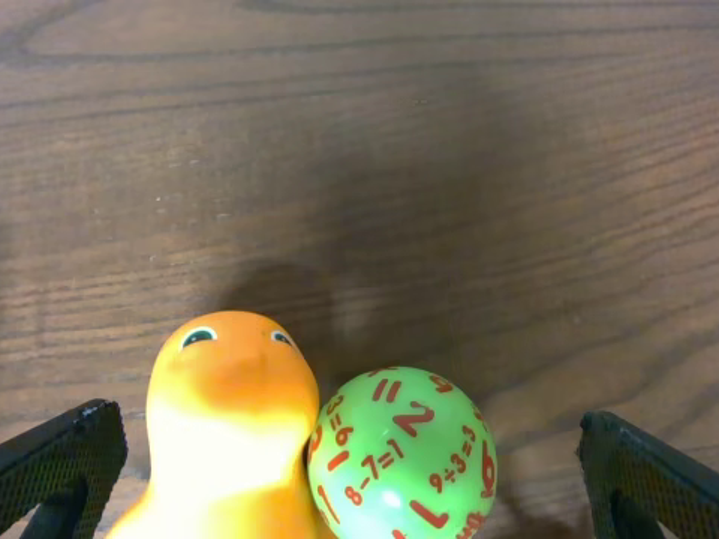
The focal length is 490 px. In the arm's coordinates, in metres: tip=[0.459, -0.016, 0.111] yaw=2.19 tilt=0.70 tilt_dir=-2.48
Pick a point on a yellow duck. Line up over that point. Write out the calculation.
Yellow duck: pixel (234, 390)
Going straight down, the gripper lands at: (353, 428)
Gap right in the picture ≈ -0.038 m
Gap up in the picture ≈ 0.011 m
Picture right, in the arm's axes = (cos(yaw), sin(yaw)) = (cos(2.19), sin(2.19)) = (-0.580, 0.814)
Picture up, in the arm's axes = (-sin(yaw), cos(yaw)) = (-0.814, -0.580)
Move = gap right × picture right + gap up × picture up = -0.038 × (-0.580, 0.814) + 0.011 × (-0.814, -0.580) = (0.013, -0.037) m
Goal = tip + move = (0.459, -0.016) + (0.013, -0.037) = (0.472, -0.053) m
Length of the move = √(0.013² + (-0.037)²) = 0.039 m
Lined up already (within 0.02 m)? 0.039 ≥ 0.02, so no
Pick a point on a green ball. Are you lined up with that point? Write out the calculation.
Green ball: pixel (403, 472)
Going straight down, the gripper lands at: (353, 428)
Gap right in the picture ≈ 0.015 m
Gap up in the picture ≈ -0.012 m
Picture right, in the arm's axes = (cos(yaw), sin(yaw)) = (cos(2.19), sin(2.19)) = (-0.580, 0.814)
Picture up, in the arm's axes = (-sin(yaw), cos(yaw)) = (-0.814, -0.580)
Move = gap right × picture right + gap up × picture up = 0.015 × (-0.580, 0.814) + (-0.012) × (-0.814, -0.580) = (0.001, 0.019) m
Goal = tip + move = (0.459, -0.016) + (0.001, 0.019) = (0.460, 0.003) m
Length of the move = √(0.001² + 0.019²) = 0.019 m
Lined up (within 0.02 m)? 0.019 < 0.02, so yes
